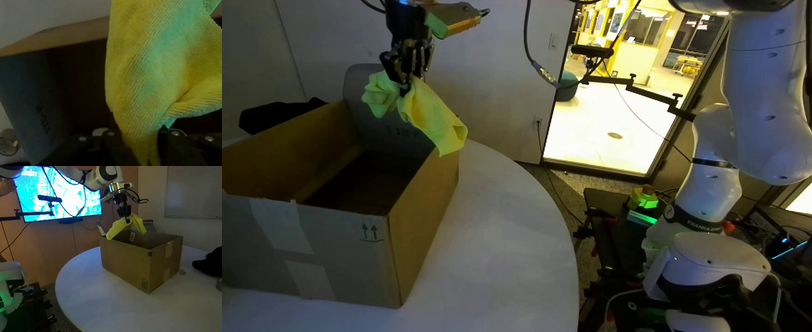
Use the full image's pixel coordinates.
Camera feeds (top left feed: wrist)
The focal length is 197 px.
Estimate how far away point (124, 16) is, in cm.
14.3
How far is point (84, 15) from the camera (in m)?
0.491
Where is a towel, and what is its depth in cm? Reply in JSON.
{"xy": [151, 67], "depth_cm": 13.6}
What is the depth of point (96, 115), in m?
0.574
